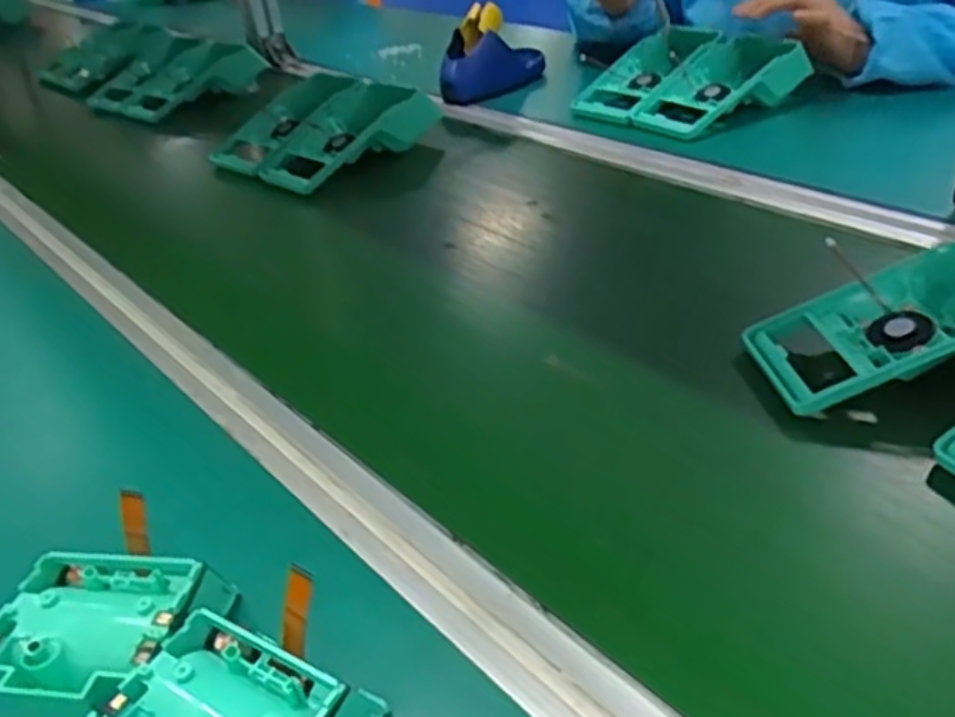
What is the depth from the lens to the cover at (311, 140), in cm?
87.1
